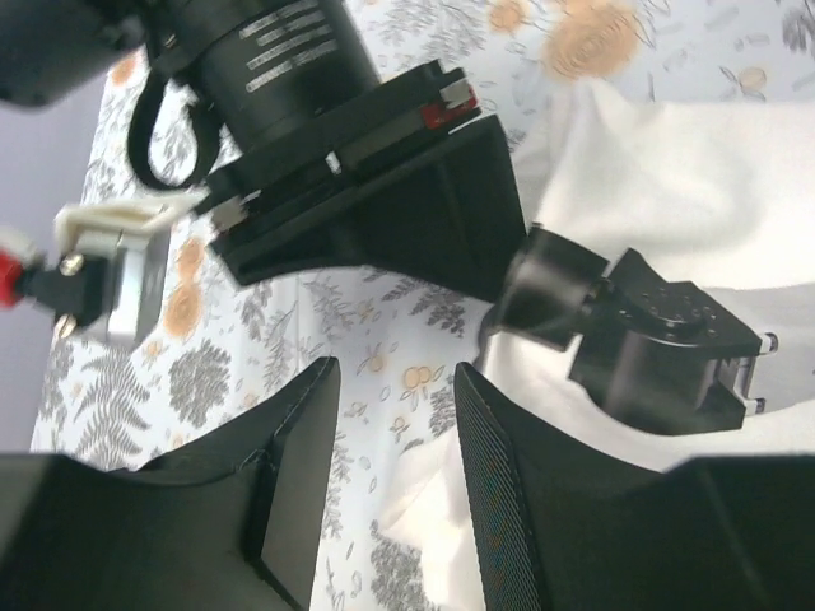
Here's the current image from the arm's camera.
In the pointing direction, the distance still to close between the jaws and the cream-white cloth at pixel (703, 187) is 0.077 m.
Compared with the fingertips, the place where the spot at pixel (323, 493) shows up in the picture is lower.
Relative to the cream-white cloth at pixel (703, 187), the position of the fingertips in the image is lower.
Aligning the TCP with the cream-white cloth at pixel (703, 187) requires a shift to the right.
